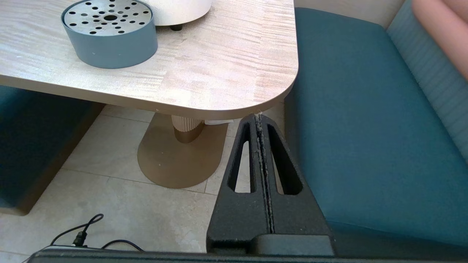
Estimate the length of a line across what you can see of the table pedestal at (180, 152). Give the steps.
True size ≈ 38.7 cm
Opposite edges: (139, 146), (220, 159)
Size in pixels = √((220 - 139)² + (159 - 146)²) = 82 px
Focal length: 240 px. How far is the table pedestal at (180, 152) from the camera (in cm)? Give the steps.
Distance = focal length × true size / size in pixels = 240 × 38.7 / 82 = 113.3 cm
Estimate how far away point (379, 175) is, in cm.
65.4
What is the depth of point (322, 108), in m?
0.800
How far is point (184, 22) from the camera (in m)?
0.412
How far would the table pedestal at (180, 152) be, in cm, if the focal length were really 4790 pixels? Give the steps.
Distance = focal length × true size / size in pixels = 4790 × 38.7 / 82 = 2260.6 cm
